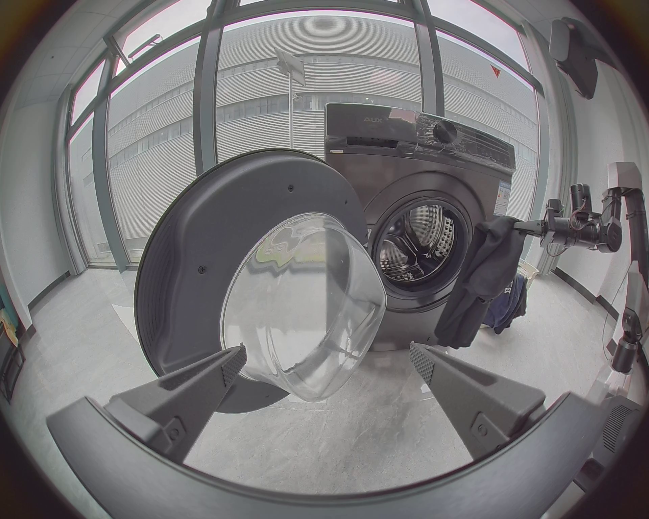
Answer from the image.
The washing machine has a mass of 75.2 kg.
Query: how about the swung-out door at (256,271), is it farther than 0.3 metres from the camera
Result: No
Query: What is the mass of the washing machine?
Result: 75.2 kg
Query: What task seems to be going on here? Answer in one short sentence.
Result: A robot seems to be loading or unloading laundry at a washing machine.
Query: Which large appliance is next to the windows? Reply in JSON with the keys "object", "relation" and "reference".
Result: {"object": "washing machine", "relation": "next to", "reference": "windows"}
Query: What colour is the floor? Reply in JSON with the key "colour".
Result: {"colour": "light grey"}
